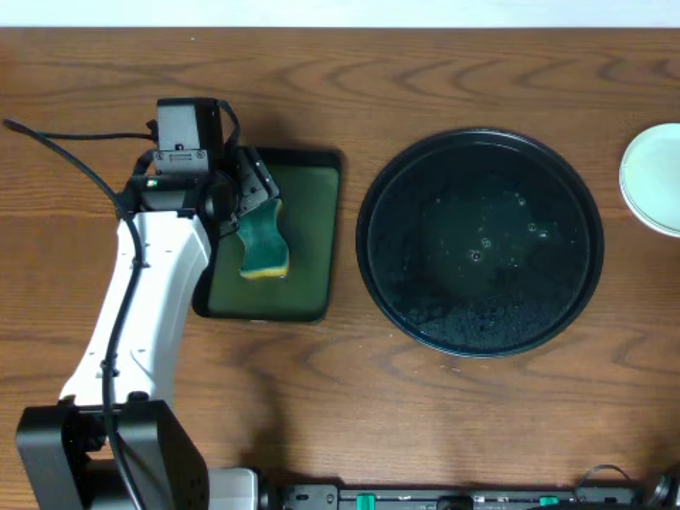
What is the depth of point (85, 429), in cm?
44.3
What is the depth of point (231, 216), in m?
0.740
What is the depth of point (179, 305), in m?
0.511
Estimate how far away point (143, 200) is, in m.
0.548
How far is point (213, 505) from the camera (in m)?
0.570
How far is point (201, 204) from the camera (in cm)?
55.8
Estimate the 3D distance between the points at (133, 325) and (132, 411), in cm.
7.3
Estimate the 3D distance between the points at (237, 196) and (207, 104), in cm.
11.7
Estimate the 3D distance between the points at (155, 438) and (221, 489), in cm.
21.8
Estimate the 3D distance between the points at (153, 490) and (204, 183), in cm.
26.3
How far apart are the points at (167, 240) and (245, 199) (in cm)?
22.6
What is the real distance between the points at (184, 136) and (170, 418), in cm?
28.4
